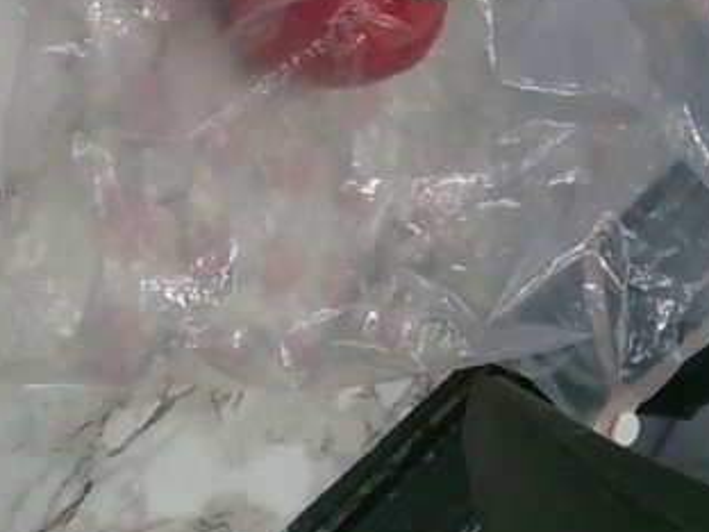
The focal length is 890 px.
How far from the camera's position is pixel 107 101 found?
11.16 inches

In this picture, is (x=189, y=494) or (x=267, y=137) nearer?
(x=189, y=494)

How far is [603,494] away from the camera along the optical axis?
0.318ft

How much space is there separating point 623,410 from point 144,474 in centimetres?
22.7

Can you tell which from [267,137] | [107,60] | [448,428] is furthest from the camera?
[448,428]

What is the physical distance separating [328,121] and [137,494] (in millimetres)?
174

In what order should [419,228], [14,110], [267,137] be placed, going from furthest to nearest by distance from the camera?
[267,137] > [419,228] > [14,110]

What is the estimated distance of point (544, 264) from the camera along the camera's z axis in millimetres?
326

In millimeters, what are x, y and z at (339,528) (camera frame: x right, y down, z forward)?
(-7, 120, 408)

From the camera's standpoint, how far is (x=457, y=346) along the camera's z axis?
0.312 m

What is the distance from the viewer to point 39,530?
26.5 centimetres

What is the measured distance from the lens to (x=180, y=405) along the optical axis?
1.033 feet

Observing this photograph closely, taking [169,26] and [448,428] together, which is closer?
[169,26]

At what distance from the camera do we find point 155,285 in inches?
11.90

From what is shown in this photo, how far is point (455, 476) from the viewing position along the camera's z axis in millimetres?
484

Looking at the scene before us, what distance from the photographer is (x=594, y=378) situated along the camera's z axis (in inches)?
15.57

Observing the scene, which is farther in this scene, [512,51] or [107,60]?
[512,51]

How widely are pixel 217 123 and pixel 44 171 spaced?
0.258ft

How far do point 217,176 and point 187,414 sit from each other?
8.8 centimetres

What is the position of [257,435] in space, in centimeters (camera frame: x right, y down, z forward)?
(-3.9, 6.7, 34.9)

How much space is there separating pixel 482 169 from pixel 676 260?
0.109 m

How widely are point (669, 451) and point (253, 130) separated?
0.546 metres

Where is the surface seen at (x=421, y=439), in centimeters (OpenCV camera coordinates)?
(3.3, 8.8, 45.8)
